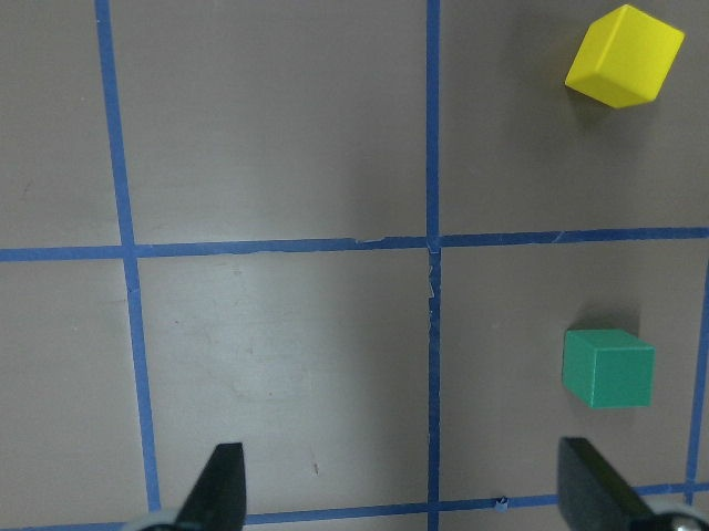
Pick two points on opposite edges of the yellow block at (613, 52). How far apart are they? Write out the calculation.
Actual span: about 6.9 cm
Edges: (583, 38), (665, 78)
Span in the image = sqrt((665 - 583)^2 + (78 - 38)^2) = 91 px
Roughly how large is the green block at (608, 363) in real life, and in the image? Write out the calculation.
Actual span: about 6.7 cm
Edges: (608, 329), (608, 408)
Span in the image = 408 - 329 = 79 px
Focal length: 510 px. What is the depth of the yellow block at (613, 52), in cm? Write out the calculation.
Depth = focal length * actual span / span in the image = 510 * 6.9 / 91 = 38.7 cm
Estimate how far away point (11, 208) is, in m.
0.390
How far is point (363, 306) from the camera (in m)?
0.424
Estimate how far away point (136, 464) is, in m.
0.434
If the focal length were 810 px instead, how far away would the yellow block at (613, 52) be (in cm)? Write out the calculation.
Depth = focal length * actual span / span in the image = 810 * 6.9 / 91 = 61.4 cm
